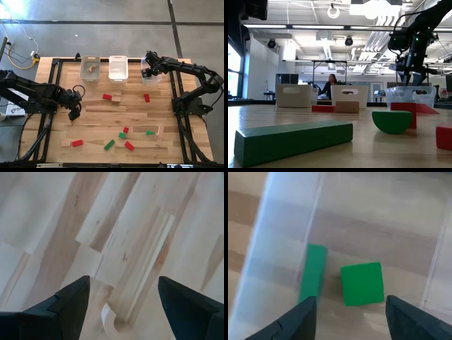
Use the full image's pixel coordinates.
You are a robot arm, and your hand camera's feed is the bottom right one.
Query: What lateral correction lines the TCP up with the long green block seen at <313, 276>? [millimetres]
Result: Left: 28 millimetres.
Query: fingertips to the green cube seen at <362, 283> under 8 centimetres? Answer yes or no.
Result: Yes.
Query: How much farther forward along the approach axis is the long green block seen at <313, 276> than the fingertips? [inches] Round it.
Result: Approximately 2 inches.
